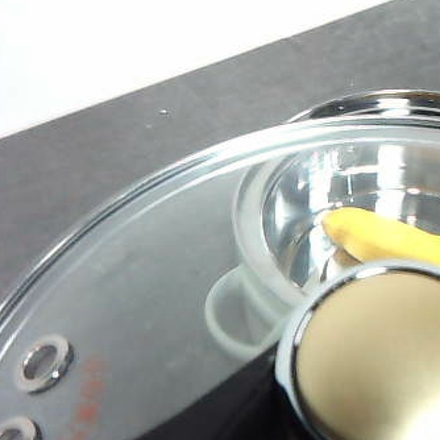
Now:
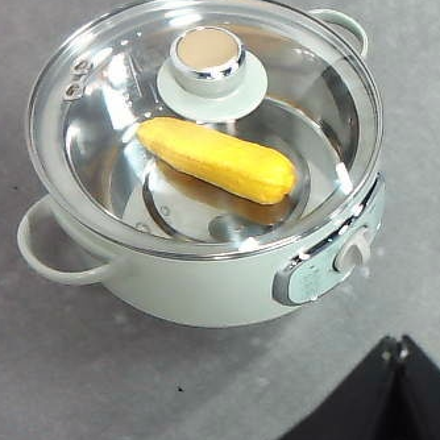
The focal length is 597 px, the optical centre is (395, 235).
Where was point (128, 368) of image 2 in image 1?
out of view
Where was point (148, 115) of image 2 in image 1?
[338, 204]
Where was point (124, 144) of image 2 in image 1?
[312, 226]
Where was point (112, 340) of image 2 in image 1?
hidden
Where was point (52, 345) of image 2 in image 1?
hidden
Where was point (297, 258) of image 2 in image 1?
out of view
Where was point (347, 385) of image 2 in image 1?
on the gripper
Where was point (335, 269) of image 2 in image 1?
out of view
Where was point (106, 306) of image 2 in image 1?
hidden
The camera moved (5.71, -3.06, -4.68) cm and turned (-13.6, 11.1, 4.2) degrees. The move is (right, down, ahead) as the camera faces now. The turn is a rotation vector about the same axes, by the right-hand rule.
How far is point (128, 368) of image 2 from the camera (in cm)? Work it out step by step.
Same point in image 1: out of view, so can't triangulate
Depth ≈ 46.5 cm
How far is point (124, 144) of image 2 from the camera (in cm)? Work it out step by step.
Same point in image 1: (312, 226)
Lens distortion: small
Corrected for the turn = (312, 226) rotated by (13.6, -11.1, -4.2) degrees = (178, 88)
Shift in y = 88 − 144 = -56 px
Pixels from centre = 88 − 235 = -147 px
Depth = (focal length × move down − pixels from centre × move ahead) / shift = (597 × (-3.06) − (-147) × (-4.68)) / (-56) = (-1826.82 − 687.96) / (-56) = -2514.78 / (-56) = 44.9 cm
